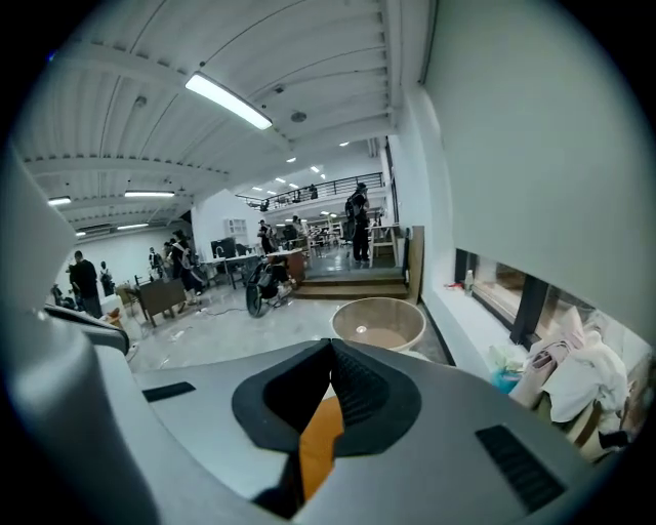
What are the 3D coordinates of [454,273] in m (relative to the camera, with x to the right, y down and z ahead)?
(1.242, 0.091, 1.311)

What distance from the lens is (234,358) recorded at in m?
1.25

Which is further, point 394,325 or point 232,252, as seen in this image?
point 232,252

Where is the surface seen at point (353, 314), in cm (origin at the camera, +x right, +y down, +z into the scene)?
(18.0, 40.4, 120.5)

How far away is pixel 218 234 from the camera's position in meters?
3.93

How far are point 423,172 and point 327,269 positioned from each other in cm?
248.5

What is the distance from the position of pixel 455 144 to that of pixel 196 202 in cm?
571.4

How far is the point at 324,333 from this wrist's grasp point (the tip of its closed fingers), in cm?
162.1

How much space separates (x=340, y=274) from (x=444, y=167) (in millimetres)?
2260

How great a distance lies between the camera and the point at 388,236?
2.84m

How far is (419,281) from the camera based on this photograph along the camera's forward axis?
179.9 centimetres

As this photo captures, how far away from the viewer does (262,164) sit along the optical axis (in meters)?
2.81

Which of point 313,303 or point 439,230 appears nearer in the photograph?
point 439,230

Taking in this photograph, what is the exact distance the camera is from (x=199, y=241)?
3698 millimetres

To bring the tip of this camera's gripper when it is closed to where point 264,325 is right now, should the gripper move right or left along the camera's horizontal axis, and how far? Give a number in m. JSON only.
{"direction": "left", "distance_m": 0.840}

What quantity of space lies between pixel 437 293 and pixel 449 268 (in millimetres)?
308

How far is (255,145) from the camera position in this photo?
2285 millimetres

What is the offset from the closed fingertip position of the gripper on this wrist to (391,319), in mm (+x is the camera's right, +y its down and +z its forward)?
(501, 400, 1077)

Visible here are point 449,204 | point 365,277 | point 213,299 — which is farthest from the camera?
point 213,299

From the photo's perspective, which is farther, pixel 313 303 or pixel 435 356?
pixel 313 303

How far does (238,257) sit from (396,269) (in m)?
3.57

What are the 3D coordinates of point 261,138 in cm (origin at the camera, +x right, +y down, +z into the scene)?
(-121.1, -220.4, 215.2)

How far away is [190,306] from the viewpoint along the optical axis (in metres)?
2.59

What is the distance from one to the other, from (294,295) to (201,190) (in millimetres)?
3997

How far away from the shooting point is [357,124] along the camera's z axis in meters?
2.08

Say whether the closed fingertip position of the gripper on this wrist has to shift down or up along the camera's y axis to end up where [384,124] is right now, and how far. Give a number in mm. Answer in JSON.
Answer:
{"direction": "up", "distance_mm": 2358}

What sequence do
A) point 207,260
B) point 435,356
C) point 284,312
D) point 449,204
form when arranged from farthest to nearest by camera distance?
1. point 207,260
2. point 284,312
3. point 449,204
4. point 435,356
